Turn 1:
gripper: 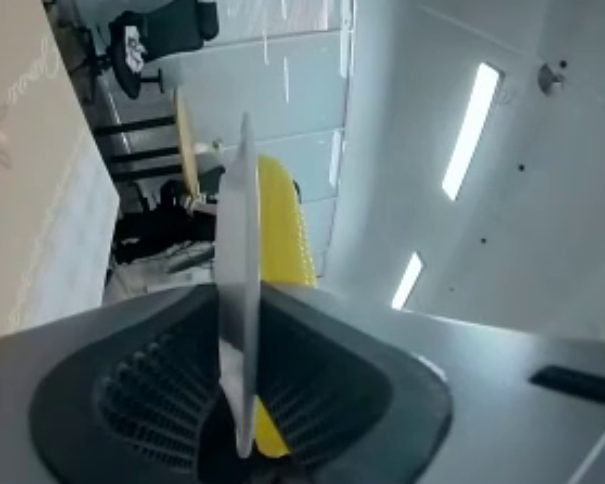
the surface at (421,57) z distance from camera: 9.9 feet.
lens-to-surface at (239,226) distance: 0.4 feet.
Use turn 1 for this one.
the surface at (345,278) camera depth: 18.8 feet.
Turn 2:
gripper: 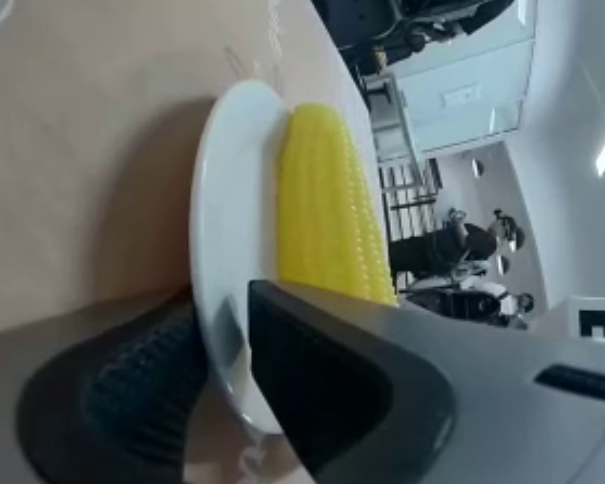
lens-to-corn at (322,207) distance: 0.5 feet.
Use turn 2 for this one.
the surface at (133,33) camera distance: 0.3 feet.
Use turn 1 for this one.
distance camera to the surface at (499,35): 7.1 feet.
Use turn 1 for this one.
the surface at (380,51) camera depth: 9.4 feet.
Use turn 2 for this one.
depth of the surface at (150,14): 0.3 feet.
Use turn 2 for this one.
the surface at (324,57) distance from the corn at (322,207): 0.9 feet.
